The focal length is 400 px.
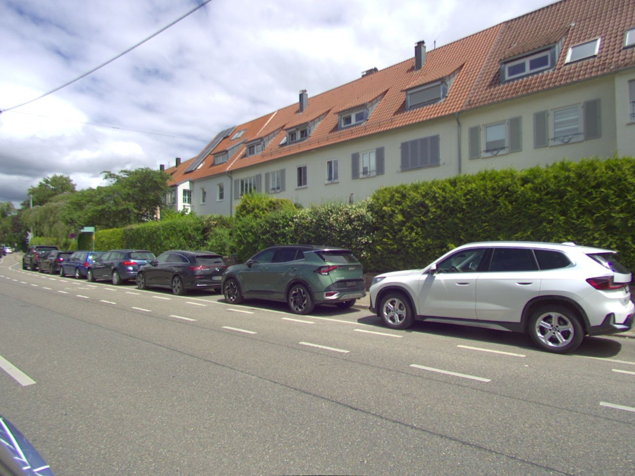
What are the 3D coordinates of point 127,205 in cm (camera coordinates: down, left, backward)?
(-256, 1523, -3196)

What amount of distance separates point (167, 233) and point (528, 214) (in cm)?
1871

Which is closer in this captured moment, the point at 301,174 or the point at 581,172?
the point at 581,172

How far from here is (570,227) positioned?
8.98 m

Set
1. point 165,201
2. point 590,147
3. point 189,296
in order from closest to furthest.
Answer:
point 189,296, point 590,147, point 165,201

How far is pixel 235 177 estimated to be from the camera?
107 feet

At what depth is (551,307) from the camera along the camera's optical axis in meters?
5.72

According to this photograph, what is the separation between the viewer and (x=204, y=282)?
12741 mm

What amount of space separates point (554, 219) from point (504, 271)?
4076mm

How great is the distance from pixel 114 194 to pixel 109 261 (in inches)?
681

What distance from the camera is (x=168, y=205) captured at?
125 feet

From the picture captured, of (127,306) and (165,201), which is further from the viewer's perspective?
(165,201)

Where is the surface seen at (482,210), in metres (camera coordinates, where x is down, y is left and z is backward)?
(-0.68, -4.27, -10.20)

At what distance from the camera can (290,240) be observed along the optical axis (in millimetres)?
14628

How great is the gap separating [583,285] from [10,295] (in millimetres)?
15138

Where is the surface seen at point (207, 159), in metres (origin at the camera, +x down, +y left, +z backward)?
(-7.53, 10.84, -39.10)

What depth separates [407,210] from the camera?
11748mm

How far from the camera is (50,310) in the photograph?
947 centimetres

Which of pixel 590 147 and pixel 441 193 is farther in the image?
pixel 590 147

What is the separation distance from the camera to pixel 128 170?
3303cm

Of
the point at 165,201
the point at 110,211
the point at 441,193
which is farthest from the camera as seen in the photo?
the point at 165,201

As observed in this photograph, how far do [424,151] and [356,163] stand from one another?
4521mm

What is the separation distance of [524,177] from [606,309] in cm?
520
